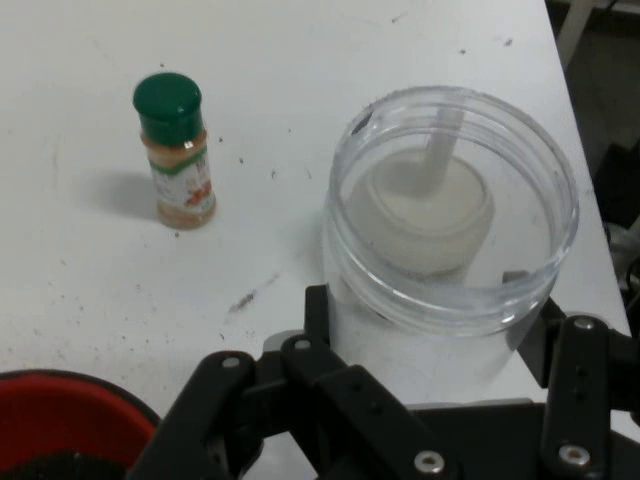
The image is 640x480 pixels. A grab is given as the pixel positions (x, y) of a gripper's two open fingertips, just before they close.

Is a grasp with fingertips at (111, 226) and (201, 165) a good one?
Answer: No

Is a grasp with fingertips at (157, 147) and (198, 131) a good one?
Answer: No

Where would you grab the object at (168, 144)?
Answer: [[121, 141], [224, 129]]

